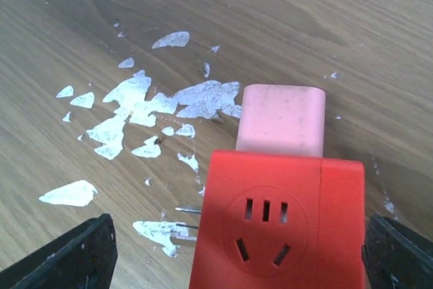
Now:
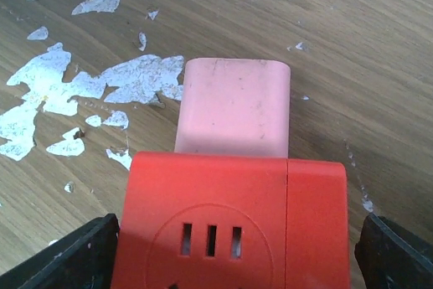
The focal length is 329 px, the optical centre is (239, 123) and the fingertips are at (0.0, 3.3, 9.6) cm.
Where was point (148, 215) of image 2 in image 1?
[222, 192]
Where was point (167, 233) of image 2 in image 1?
[235, 204]
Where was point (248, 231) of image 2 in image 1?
[292, 206]
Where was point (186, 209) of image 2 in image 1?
[249, 188]
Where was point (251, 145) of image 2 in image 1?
[294, 149]
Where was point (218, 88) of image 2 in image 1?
[269, 107]
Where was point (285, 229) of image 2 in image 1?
[318, 205]
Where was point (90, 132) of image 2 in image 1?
[165, 140]
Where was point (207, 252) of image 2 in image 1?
[263, 218]
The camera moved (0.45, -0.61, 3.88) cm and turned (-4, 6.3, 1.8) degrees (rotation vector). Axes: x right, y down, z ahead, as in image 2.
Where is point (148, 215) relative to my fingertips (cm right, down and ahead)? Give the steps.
Same point in image 1: (222, 192)
Lens distortion: small
Without the rotation = (222, 192) rotated by (4, -6.3, -1.8) degrees = (188, 170)
Parallax in y = 170 - 215 = -45 px
Pixels from centre = 170 - 123 = 47 px
Depth = (focal length * move down - pixels from centre * move ahead) / parallax = (329 * (-0.61) - 47 * 3.88) / (-45) = (-200.69 - 182.36) / (-45) = -383.05 / (-45) = 8.5 cm
Right of the camera = (x - centre x) * depth / focal length = (148 - 239) * 8.5 / 329 = -2.4 cm
Down from the camera = (y - centre y) * depth / focal length = (215 - 123) * 8.5 / 329 = 2.4 cm
Offset = (right, down, depth) - fingertips = (-2.4, 2.4, 8.5) - (0.0, 3.3, 9.6) = (-2.4, -0.9, -1.1) cm
Would the fingertips close on that exact spot? maybe
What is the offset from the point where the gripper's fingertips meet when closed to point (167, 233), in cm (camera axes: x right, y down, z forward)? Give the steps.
Same point in image 1: (235, 204)
Lens distortion: small
Without the rotation = (235, 204) rotated by (4, -6.3, -1.8) degrees = (201, 181)
Parallax in y = 181 - 233 = -52 px
Pixels from centre = 181 - 123 = 58 px
Depth = (focal length * move down - pixels from centre * move ahead) / parallax = (329 * (-0.61) - 58 * 3.88) / (-52) = (-200.69 - 225.04) / (-52) = -425.73 / (-52) = 8.2 cm
Right of the camera = (x - centre x) * depth / focal length = (167 - 239) * 8.2 / 329 = -1.8 cm
Down from the camera = (y - centre y) * depth / focal length = (233 - 123) * 8.2 / 329 = 2.7 cm
Offset = (right, down, depth) - fingertips = (-1.8, 2.7, 8.2) - (0.0, 3.3, 9.6) = (-1.8, -0.6, -1.4) cm
Would the fingertips close on that exact spot? maybe
